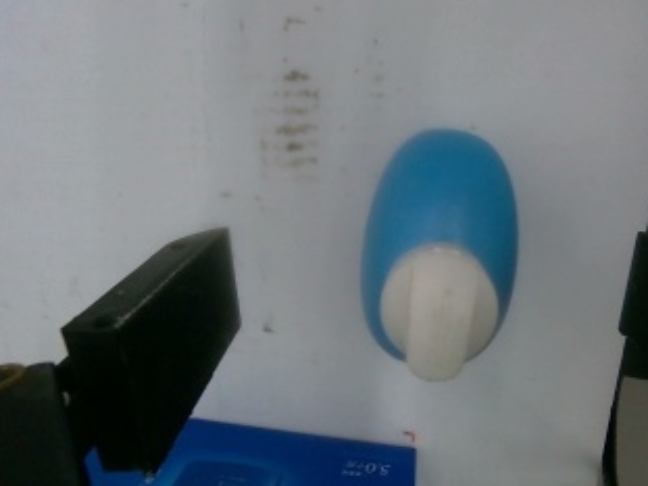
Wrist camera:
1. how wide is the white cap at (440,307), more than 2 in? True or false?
false
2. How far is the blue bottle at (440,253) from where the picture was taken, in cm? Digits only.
12.7
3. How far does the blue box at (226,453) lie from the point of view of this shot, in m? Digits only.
0.328
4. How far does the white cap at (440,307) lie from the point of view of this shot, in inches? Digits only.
4.7
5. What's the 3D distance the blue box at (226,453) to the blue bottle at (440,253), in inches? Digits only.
11.2
